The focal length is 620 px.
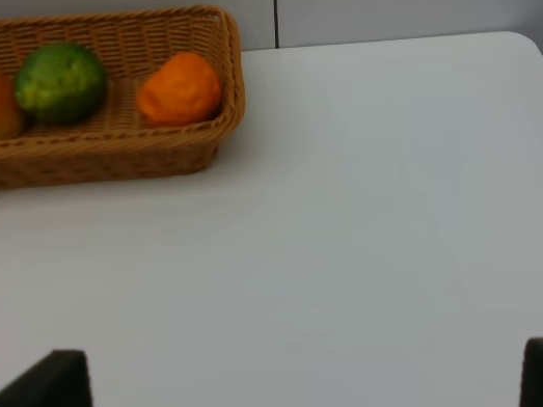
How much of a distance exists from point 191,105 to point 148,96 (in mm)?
37

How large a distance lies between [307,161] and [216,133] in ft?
0.333

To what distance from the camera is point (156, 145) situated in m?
0.493

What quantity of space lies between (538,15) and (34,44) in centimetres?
53.6

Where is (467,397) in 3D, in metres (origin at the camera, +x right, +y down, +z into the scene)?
(0.126, 0.124, 0.399)

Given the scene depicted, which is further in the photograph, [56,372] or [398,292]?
[398,292]

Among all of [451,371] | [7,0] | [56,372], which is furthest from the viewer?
[7,0]

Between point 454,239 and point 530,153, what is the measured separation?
0.440ft

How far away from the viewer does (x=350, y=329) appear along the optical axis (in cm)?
43.8

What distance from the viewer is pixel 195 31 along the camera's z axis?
2.078 feet

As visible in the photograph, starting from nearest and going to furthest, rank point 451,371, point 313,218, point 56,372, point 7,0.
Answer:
point 56,372 → point 451,371 → point 313,218 → point 7,0

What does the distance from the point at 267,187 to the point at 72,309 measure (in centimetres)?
18.9

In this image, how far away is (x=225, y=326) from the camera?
0.444m

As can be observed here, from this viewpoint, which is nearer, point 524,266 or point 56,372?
point 56,372

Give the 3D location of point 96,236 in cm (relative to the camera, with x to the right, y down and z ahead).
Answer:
(-14.2, 2.7, 51.2)

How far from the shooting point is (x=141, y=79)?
0.648 metres

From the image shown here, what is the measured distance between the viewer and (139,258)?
1.619ft

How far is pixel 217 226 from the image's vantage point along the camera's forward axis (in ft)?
1.689

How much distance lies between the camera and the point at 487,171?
0.548 metres

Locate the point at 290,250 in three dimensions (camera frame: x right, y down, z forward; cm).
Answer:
(1.5, 3.7, 49.2)

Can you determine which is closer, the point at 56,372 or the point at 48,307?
the point at 56,372

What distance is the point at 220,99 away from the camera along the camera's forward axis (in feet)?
1.813

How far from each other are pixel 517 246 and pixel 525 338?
3.34 inches
